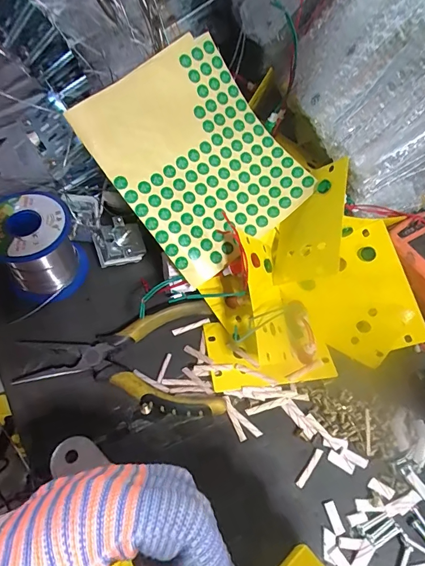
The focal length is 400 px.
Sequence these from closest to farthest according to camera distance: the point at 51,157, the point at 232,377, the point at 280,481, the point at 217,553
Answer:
the point at 217,553, the point at 280,481, the point at 232,377, the point at 51,157

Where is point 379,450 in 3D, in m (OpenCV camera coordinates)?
(0.116, 0.117, 0.276)

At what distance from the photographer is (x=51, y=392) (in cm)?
29.1

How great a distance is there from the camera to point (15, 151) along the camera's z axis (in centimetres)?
34.1

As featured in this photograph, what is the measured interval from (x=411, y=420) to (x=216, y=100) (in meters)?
0.284

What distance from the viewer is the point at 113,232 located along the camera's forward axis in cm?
32.6

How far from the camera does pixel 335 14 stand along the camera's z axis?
0.293 meters

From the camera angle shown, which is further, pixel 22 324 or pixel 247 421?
pixel 22 324

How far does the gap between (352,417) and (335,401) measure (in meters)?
0.016

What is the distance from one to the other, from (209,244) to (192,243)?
0.046 ft

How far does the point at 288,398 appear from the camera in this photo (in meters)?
0.291

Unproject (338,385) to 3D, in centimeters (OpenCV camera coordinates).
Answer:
(9.5, 7.7, 29.9)

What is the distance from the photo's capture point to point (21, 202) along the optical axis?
0.309 metres

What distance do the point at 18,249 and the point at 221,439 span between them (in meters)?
0.196

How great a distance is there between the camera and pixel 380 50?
10.48 inches

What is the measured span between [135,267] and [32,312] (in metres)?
0.093

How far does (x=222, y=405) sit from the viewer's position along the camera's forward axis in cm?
27.8

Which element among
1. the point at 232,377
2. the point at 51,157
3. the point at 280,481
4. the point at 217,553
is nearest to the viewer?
the point at 217,553

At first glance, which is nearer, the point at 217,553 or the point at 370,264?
the point at 217,553

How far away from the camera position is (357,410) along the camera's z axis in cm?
29.0

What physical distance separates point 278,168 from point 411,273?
130 millimetres

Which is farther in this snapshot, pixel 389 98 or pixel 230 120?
pixel 230 120

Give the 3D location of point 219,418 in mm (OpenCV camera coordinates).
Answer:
(5, 97, 282)
